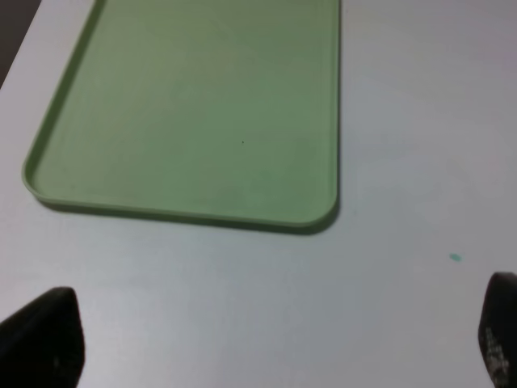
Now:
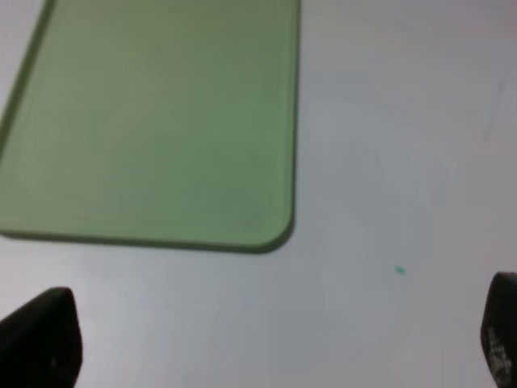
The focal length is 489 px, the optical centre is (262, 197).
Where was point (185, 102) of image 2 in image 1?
[231, 91]
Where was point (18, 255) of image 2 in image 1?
[63, 227]
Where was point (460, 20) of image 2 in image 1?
[507, 21]
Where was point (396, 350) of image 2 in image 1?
[451, 336]
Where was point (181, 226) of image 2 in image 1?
[224, 205]
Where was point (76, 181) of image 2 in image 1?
[123, 160]
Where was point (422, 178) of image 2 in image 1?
[474, 166]
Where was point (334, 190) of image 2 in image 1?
[381, 175]
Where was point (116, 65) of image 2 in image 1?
[165, 57]
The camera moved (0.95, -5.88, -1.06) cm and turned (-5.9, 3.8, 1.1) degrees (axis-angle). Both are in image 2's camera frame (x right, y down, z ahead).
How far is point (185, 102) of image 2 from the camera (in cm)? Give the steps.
Match in image 1: (231, 91)
Lens distortion: small
With the camera's turn undone = (231, 91) rotated by (5.9, -3.8, -1.1) degrees = (194, 37)
Parallax in y = 37 - 102 = -65 px
Pixels from centre = 37 - 197 = -160 px
Depth = (focal length * move down - pixels from centre * move ahead) / parallax = (489 * (-5.88) - (-160) * (-1.06)) / (-65) = (-2875.32 - 169.6) / (-65) = -3044.92 / (-65) = 46.8 cm
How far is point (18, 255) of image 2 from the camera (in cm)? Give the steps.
Match in image 1: (63, 227)
Lens distortion: small
With the camera's turn undone = (63, 227) rotated by (5.9, -3.8, -1.1) degrees = (25, 181)
Parallax in y = 181 - 255 = -74 px
Pixels from centre = 181 - 197 = -16 px
Depth = (focal length * move down - pixels from centre * move ahead) / parallax = (489 * (-5.88) - (-16) * (-1.06)) / (-74) = (-2875.32 - 16.96) / (-74) = -2892.28 / (-74) = 39.1 cm
